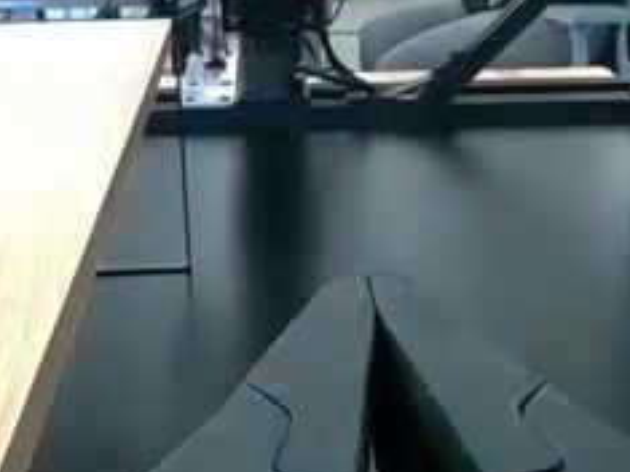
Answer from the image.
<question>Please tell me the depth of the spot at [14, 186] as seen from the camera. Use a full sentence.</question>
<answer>From the viewpoint of this photo, the spot at [14, 186] is 24.7 cm away.</answer>
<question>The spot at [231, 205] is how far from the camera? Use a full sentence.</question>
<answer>The depth at the spot at [231, 205] is 58.8 cm.</answer>
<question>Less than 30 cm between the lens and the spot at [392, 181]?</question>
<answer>No</answer>
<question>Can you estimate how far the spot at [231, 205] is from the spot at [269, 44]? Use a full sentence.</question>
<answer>A string stretched from the spot at [269, 44] to the spot at [231, 205] would measure 20.4 cm.</answer>
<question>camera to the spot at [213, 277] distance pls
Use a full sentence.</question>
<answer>The depth of the spot at [213, 277] is 49.5 cm.</answer>
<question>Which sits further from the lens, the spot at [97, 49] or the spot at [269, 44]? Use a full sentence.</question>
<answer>Of the spot at [269, 44] and the spot at [97, 49], the more remote from the camera is the spot at [269, 44].</answer>
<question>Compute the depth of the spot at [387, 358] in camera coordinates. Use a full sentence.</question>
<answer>The image puts the spot at [387, 358] at a depth of 8.7 cm.</answer>
